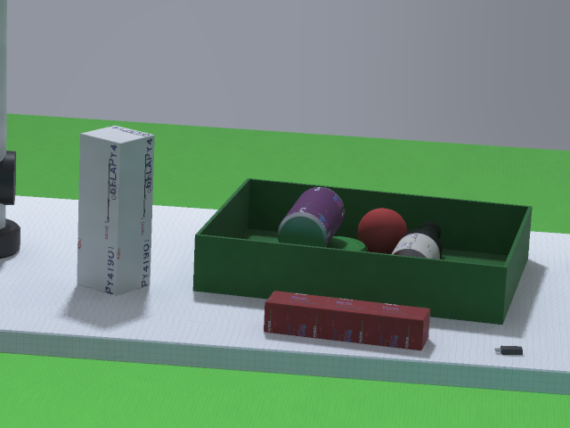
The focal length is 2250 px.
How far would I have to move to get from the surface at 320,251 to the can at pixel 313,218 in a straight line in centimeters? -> Roughly 7 centimeters.
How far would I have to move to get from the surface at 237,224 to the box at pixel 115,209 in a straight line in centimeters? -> Roughly 31 centimeters.
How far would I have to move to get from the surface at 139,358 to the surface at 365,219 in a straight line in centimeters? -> Roughly 45 centimeters.
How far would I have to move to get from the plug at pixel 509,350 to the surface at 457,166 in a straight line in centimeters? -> Roughly 466 centimeters.
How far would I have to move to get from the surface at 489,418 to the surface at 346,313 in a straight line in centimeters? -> Roughly 247 centimeters.
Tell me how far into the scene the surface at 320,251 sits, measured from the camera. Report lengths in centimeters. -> Roughly 285 centimeters.
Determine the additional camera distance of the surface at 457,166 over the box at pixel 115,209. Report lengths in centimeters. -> Roughly 452 centimeters.
